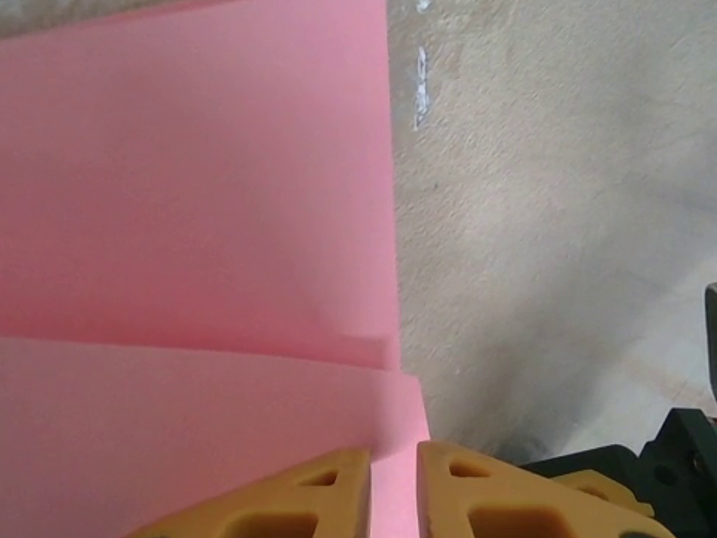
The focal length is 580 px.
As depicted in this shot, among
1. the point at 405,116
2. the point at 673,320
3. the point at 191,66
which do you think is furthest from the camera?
the point at 673,320

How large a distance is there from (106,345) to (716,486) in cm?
14.8

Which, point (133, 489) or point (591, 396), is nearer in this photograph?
point (133, 489)

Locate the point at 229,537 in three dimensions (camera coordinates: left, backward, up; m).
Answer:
(0.015, -0.070, -0.032)

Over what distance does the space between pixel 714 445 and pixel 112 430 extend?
15.3cm

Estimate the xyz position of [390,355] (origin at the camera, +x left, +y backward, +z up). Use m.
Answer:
(-0.006, -0.103, -0.015)

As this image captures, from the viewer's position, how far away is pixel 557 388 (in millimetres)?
184

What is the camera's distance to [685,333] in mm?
288

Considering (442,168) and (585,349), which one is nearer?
(442,168)

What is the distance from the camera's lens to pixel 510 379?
0.16 meters

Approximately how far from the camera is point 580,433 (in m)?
0.22

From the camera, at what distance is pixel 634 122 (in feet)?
0.48

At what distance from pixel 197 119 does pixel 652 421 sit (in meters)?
0.33

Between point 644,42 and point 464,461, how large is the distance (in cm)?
11.0

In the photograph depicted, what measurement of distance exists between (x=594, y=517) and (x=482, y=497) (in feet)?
0.04

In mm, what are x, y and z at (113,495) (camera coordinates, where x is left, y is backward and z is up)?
(27, -66, -25)

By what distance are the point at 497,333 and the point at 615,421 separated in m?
0.15

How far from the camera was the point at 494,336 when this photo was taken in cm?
13.9

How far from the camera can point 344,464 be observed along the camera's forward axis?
83mm

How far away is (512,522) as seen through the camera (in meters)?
0.07

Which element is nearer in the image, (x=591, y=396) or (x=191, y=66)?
(x=191, y=66)

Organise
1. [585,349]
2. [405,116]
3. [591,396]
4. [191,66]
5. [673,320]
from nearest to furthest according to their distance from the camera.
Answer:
[191,66]
[405,116]
[585,349]
[591,396]
[673,320]

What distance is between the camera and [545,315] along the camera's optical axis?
0.15 metres
